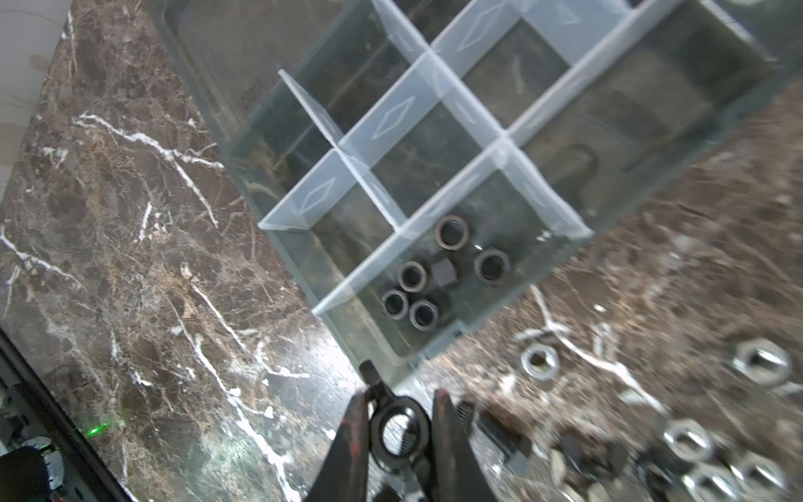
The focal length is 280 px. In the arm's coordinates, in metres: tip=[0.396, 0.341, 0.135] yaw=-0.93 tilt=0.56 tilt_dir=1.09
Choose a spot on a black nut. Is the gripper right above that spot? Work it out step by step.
Black nut: pixel (396, 459)
Going straight down, the gripper lands at: (401, 409)
Error right in the image ≈ 0.004 m
Error up in the image ≈ -0.002 m
Image right, in the arm's axes = (cos(yaw), sin(yaw)) = (cos(-0.93), sin(-0.93)) = (0.598, -0.802)
Image up, in the arm's axes = (-sin(yaw), cos(yaw)) = (0.802, 0.598)
Move = error right * image right + error up * image up = 0.004 * (0.598, -0.802) + (-0.002) * (0.802, 0.598) = (0.001, -0.004) m
Target = tip + move = (0.396, 0.341) + (0.001, -0.004) = (0.397, 0.337) m
Distance to move = sqrt(0.001^2 + (-0.004)^2) = 0.004 m
Lined up (within 0.02 m)? 0.004 < 0.02, so yes
